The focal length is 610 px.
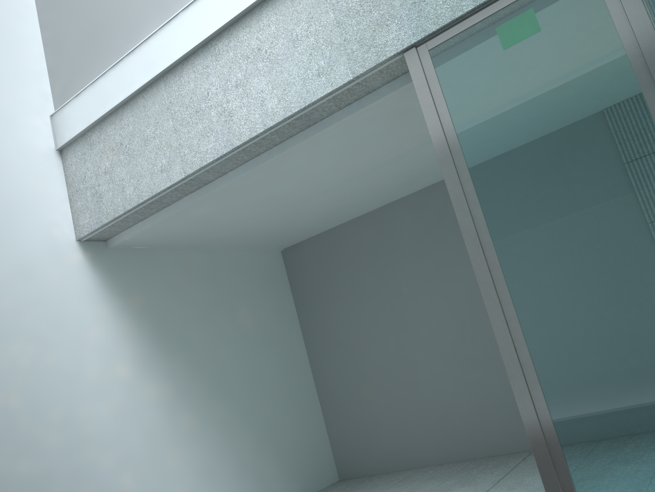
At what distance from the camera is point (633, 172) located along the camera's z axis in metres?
2.08

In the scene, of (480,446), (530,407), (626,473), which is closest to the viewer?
(626,473)

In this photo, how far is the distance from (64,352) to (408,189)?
2.59 m

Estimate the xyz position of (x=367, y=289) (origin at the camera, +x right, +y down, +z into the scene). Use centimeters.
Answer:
(32, 35, 499)

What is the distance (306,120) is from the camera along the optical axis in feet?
9.84

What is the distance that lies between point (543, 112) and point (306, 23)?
1.21 metres

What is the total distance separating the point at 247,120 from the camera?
10.0 ft

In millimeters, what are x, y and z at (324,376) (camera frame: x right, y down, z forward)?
(-29, 1101, 5221)

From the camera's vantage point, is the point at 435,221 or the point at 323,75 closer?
the point at 323,75

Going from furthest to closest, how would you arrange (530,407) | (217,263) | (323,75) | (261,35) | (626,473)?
(217,263) → (261,35) → (323,75) → (530,407) → (626,473)

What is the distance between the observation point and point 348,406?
200 inches

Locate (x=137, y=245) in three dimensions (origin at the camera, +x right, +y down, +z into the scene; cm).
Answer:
(-129, -1, 417)

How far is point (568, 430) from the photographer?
219 centimetres

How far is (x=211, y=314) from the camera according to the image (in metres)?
4.59

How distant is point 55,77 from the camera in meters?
4.06

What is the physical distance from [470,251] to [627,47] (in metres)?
0.90

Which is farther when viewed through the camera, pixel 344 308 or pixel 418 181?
pixel 344 308

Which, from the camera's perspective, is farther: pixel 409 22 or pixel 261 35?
pixel 261 35

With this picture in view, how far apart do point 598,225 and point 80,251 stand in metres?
3.05

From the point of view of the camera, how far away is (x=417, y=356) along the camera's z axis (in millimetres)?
4720

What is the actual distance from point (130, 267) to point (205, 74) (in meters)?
1.54

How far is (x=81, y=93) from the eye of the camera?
3828 mm

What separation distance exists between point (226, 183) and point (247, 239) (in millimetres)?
1427
